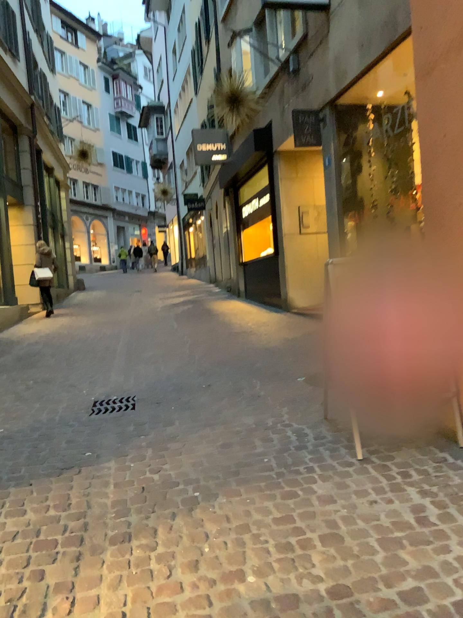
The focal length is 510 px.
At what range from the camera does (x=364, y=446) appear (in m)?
3.04

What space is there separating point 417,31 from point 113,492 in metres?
3.12

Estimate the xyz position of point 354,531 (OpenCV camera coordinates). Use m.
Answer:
(0.53, 0.97, 2.18)

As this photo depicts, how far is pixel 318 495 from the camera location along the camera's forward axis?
8.22ft

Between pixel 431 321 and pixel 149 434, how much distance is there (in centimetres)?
197

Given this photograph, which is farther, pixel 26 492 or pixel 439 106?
pixel 439 106

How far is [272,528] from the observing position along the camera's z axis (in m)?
2.25

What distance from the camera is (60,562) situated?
2.11 meters

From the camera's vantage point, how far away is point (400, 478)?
8.57 ft

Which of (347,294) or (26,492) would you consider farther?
(347,294)

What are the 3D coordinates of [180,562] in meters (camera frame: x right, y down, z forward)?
(-0.20, 1.05, 2.06)

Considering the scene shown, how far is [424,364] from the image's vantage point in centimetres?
305

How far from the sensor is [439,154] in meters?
2.98

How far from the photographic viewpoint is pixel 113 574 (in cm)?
202

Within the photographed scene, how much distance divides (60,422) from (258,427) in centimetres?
149

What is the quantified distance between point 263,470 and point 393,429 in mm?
945

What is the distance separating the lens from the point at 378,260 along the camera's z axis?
3.05 meters

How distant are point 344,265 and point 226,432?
53.4 inches

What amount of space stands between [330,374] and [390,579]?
279 centimetres

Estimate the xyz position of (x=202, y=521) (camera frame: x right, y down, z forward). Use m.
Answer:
(-0.13, 1.01, 2.35)
